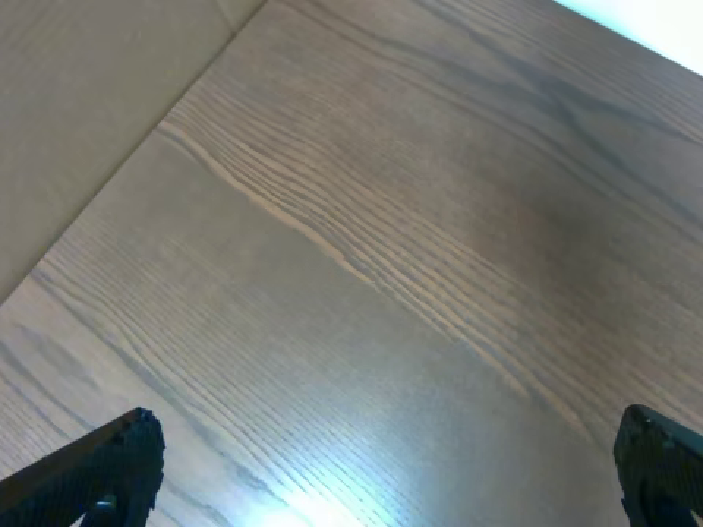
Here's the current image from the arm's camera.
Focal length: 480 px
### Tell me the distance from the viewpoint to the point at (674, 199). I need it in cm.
It's 41.5 centimeters away.

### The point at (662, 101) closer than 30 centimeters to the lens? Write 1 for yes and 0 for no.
0

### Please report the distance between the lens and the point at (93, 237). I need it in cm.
Approximately 49.1 centimeters.

